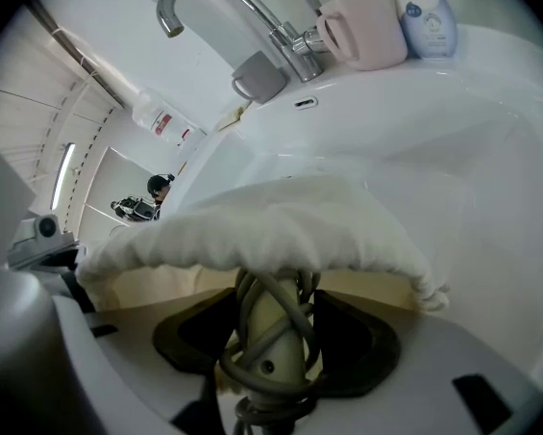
How much distance separates the camera from the spot at (236, 162) in centimeters? Tell me briefly.
Answer:
Around 45.3cm.
How much is the distance from the spot at (222, 180) to the spot at (310, 115) in centimeters? Tell me briefly.
Answer:
~32.3cm
distance from camera to the spot at (222, 180) in centimeters? Answer in a sentence.
Answer:
The spot at (222, 180) sits about 44.6cm away.
What's the as-the-crow-flies distance from the spot at (304, 141) to the spot at (265, 326) in centimeters? Tell me briefly.
Answer:
Somewhere around 32.1cm.
camera to the spot at (342, 301) longer than camera to the spot at (304, 141)?
Answer:
no
